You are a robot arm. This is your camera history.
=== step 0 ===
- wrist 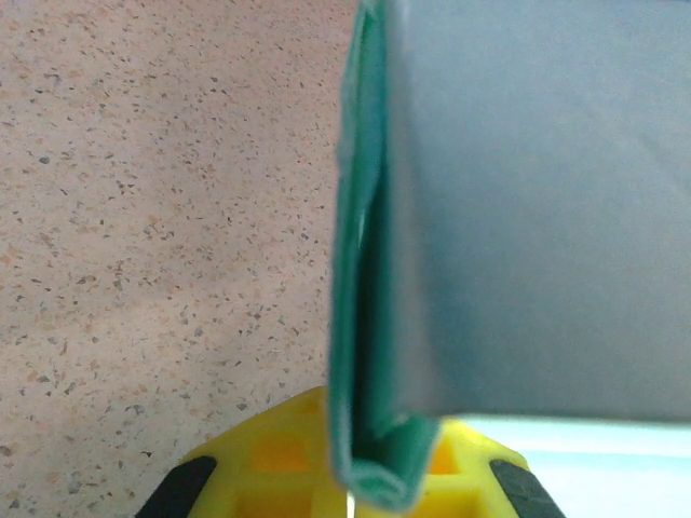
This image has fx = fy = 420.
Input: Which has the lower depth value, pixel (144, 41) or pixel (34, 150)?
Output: pixel (34, 150)
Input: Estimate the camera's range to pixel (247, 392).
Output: 6.9 inches
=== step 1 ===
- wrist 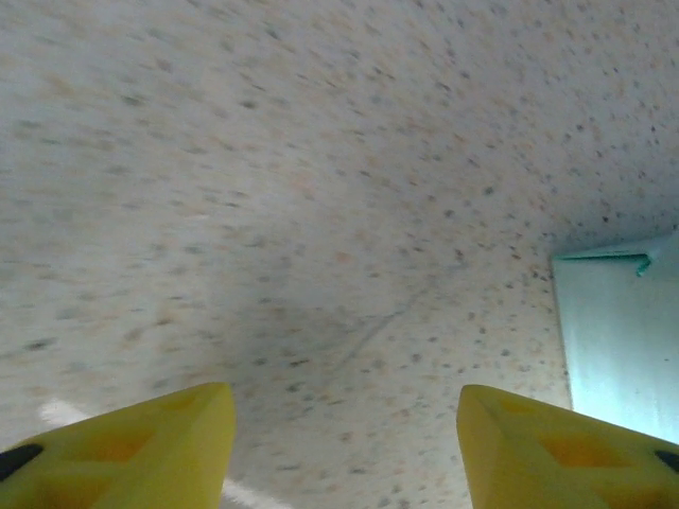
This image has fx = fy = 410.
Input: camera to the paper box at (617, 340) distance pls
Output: 5.4 inches
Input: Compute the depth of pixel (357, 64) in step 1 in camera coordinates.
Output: 5.7 inches
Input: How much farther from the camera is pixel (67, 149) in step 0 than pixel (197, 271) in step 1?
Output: 1.5 inches
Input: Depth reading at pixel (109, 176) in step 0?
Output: 7.0 inches
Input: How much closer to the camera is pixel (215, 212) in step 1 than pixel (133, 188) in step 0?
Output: 1.9 inches
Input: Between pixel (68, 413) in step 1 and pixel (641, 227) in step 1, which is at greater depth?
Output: pixel (641, 227) in step 1
